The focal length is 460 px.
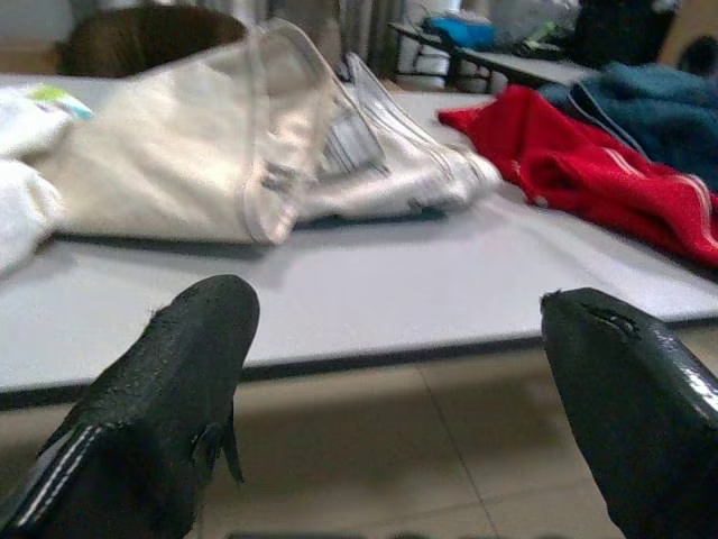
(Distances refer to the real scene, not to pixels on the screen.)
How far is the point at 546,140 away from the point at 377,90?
0.191m

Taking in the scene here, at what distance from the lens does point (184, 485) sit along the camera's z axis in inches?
2.62

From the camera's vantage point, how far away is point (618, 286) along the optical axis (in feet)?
1.130

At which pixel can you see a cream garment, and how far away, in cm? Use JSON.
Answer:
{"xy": [191, 145], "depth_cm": 33.6}

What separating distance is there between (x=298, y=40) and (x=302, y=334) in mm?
265

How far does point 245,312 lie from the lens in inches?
3.74

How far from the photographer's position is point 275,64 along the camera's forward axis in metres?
0.391

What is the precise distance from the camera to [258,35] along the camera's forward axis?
0.373 m

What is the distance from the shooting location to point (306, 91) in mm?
394

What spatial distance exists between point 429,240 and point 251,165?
0.496 ft

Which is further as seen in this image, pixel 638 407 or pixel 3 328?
pixel 3 328

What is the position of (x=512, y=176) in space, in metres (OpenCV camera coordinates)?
(0.166, -0.102, 0.503)

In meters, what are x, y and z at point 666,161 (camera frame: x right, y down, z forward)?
(0.338, -0.119, 0.500)

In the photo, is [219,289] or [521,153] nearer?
[219,289]

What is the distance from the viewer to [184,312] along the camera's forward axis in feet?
0.254

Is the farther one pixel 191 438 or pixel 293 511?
pixel 293 511

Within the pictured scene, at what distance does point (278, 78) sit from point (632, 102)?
1.428 ft

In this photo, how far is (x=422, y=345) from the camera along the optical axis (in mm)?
271
